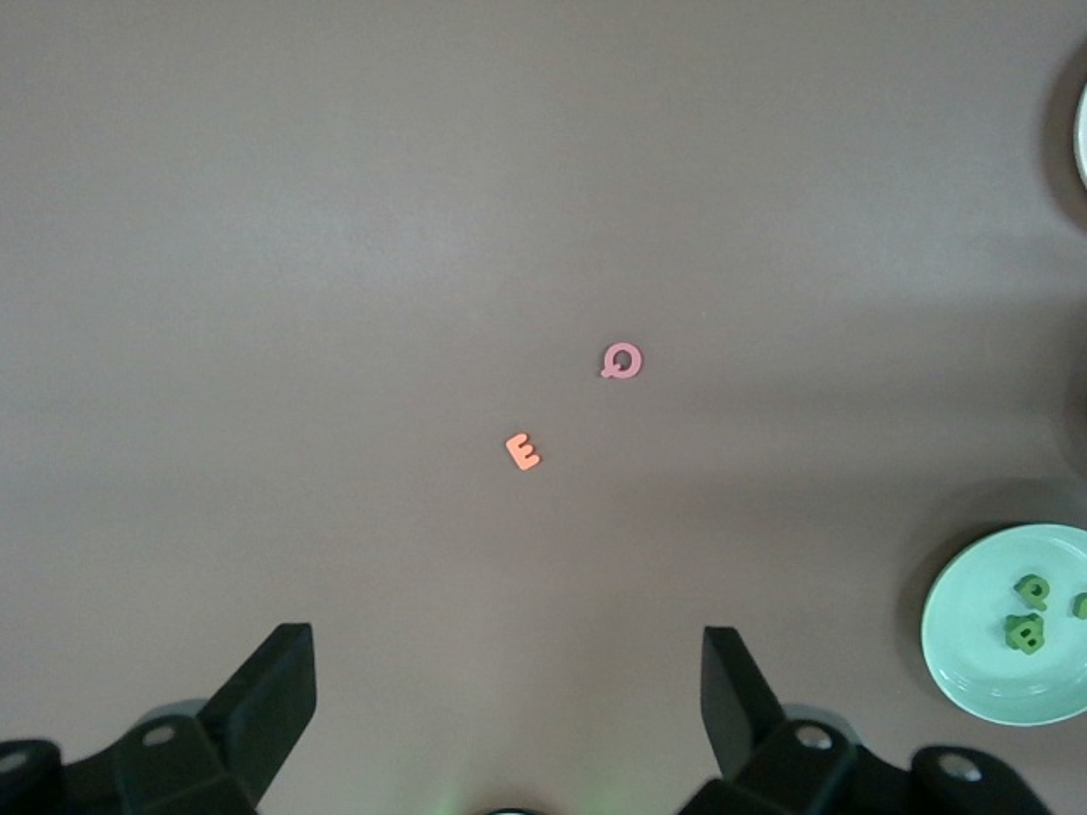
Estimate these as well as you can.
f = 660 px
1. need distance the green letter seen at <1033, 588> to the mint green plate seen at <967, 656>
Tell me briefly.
~8.8 centimetres
